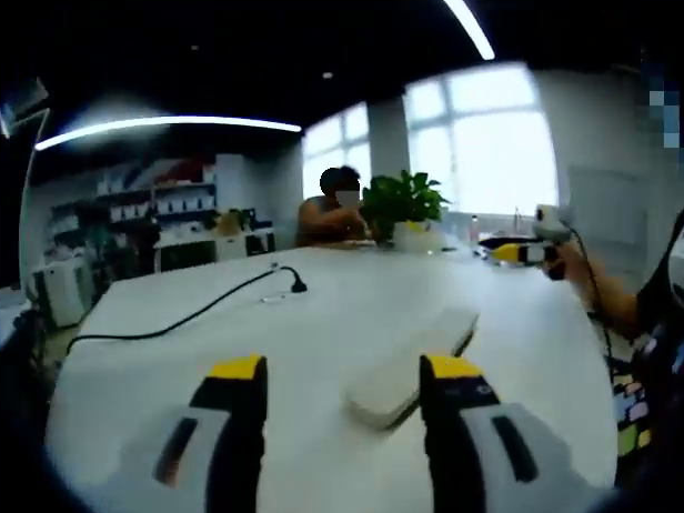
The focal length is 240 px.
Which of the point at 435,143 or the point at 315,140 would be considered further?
the point at 315,140

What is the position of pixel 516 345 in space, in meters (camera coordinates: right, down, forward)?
(0.233, 0.120, 0.229)

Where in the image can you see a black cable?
[194,315]

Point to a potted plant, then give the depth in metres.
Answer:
[403,209], 0.971 metres

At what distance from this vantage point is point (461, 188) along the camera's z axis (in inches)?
87.88

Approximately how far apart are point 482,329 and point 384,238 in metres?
0.809

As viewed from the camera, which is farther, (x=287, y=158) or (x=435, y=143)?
(x=287, y=158)

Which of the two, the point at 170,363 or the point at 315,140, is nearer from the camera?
the point at 170,363

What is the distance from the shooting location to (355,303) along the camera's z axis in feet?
1.448

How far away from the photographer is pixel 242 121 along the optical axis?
2.998m

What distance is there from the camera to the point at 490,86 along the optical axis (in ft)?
5.341

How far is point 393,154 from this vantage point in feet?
8.963

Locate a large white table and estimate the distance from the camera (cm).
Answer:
[318,314], 39.6 cm

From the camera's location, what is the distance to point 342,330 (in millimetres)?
336

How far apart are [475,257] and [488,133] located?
1942 mm

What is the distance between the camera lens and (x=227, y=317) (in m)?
0.380

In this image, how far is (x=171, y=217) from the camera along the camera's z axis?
355.0 centimetres

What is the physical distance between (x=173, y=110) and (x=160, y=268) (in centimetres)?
234.0

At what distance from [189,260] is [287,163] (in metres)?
2.778

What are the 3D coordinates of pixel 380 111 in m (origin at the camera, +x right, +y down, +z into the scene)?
(0.517, -1.982, 2.710)
